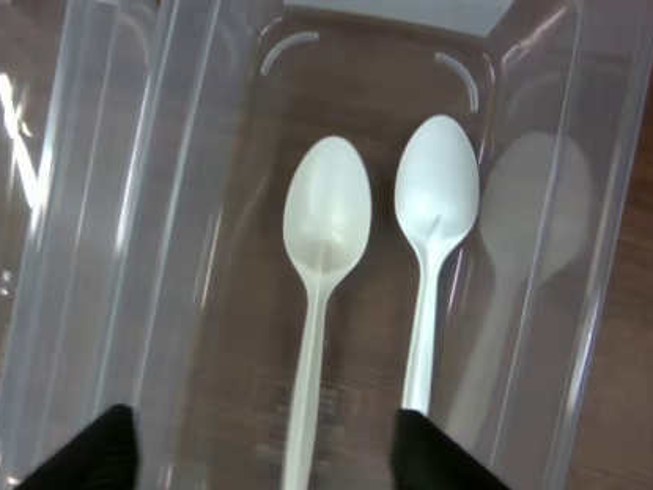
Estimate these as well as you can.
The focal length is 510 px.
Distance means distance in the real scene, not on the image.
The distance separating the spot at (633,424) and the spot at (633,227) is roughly three inches.
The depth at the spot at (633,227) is ten inches.
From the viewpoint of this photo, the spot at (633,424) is ten inches away.
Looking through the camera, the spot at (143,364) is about nine inches away.
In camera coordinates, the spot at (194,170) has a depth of nine inches.
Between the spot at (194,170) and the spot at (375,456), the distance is six inches.
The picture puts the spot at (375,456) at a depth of ten inches.
